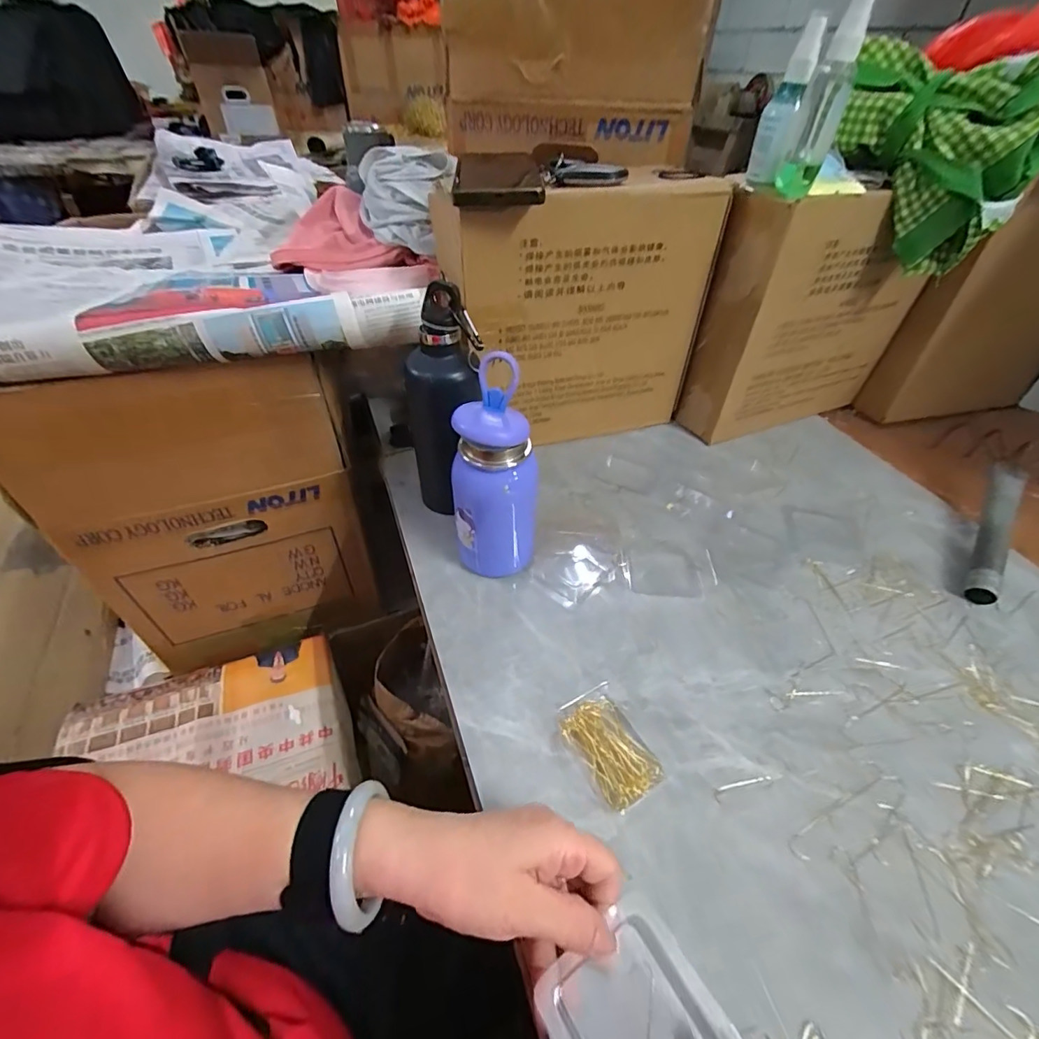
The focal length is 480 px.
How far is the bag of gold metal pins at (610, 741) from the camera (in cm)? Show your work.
Edges: (573, 701), (643, 798)
True size: about 8.7 cm
Size in pixels = sqrt((643 - 573)^2 + (798 - 701)^2) = 120 px
Depth = focal length * true size / size in pixels = 480 * 8.7 / 120 = 34.8 cm
